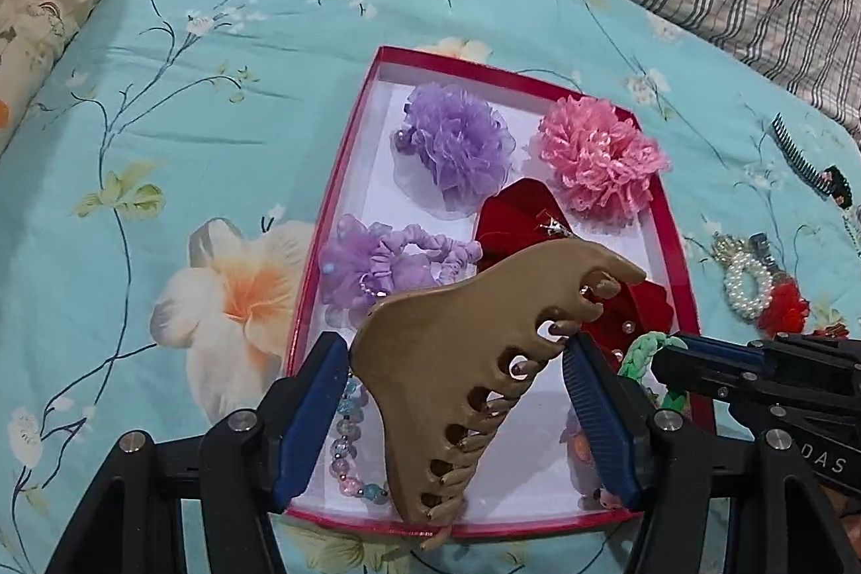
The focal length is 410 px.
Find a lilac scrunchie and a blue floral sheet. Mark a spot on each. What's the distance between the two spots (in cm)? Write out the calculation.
Lilac scrunchie: pixel (453, 129), depth ≈ 23.4 cm
Blue floral sheet: pixel (177, 144), depth ≈ 21.3 cm
Gap in the image plane ≈ 17.6 cm
Depth gap = 23.4 - 21.3 = 2.1 cm
Straight-line distance = √(gap in the image plane² + depth gap²) = √(17.6² + 2.1²) = 17.7 cm
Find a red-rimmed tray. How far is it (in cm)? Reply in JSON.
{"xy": [523, 490], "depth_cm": 16.0}
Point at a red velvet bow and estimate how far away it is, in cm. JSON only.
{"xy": [515, 219], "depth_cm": 22.9}
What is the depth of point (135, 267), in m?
0.168
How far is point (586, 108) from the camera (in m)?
0.261
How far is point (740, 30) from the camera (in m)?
0.461
